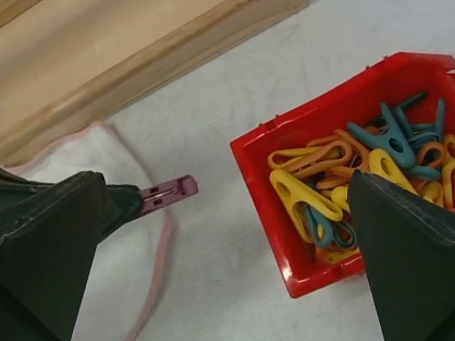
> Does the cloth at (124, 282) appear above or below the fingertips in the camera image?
below
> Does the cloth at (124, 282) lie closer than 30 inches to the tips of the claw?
yep
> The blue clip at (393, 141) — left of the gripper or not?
nope
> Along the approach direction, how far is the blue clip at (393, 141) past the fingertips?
roughly 4.1 inches
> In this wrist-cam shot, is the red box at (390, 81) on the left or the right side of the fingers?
right
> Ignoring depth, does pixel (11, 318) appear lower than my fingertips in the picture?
yep
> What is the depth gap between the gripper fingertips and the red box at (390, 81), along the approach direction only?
roughly 5.4 inches
